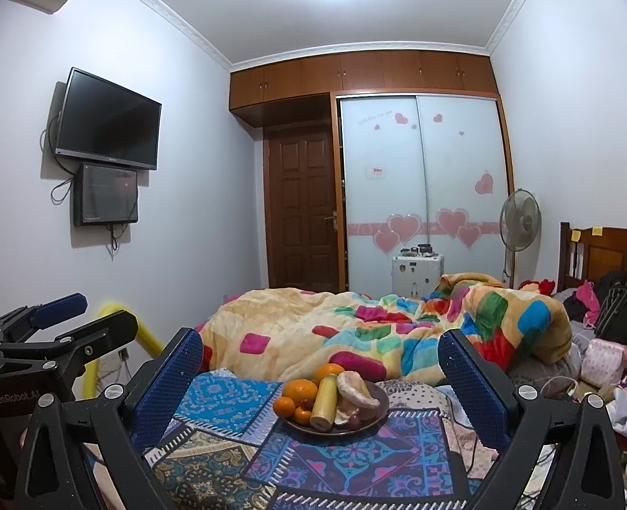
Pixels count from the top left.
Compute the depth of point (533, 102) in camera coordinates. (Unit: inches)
Around 52.7 in
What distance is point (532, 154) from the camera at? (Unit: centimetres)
Around 153.0 cm
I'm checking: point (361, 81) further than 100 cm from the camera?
Yes
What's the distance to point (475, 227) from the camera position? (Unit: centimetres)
Around 206.2 cm
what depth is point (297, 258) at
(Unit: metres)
Around 3.090 m
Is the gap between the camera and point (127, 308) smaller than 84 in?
Yes
